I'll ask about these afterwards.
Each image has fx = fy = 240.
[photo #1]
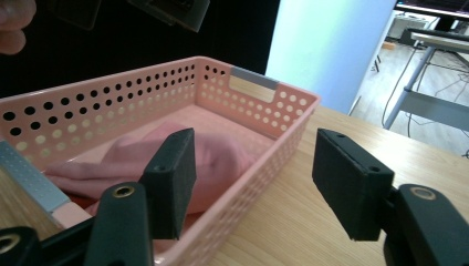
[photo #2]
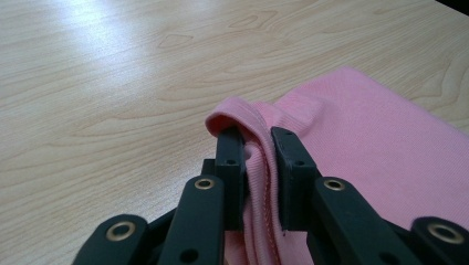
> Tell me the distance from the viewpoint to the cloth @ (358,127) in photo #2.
about 14 cm
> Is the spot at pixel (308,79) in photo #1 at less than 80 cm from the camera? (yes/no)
no
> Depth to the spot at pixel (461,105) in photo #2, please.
about 19 cm
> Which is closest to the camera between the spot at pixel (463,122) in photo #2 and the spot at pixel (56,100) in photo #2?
the spot at pixel (56,100) in photo #2
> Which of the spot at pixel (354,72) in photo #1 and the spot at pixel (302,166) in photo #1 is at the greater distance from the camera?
the spot at pixel (354,72) in photo #1
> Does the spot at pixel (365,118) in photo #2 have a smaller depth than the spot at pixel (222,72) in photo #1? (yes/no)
yes
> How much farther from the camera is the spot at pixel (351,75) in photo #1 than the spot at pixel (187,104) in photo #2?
141 cm
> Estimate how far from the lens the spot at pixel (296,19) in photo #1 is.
about 151 cm
